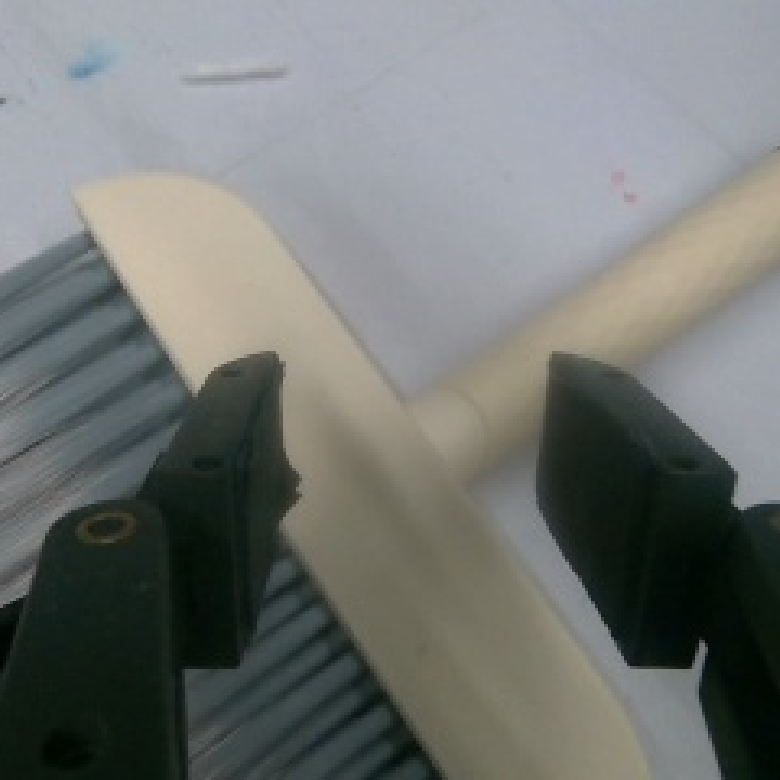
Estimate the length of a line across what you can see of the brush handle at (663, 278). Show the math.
Physical size ≈ 2.2 cm
Edge pixels: (640, 244), (694, 321)
Apparent size = sqrt((694 - 640)^2 + (321 - 244)^2) = 94 px
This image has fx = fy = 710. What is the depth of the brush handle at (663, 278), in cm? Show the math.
Distance from the camera = focal length * physical size / apparent size = 710 * 2.2 / 94 = 16.6 cm
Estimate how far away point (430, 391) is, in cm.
15.3
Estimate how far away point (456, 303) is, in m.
0.16
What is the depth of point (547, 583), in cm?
14.3
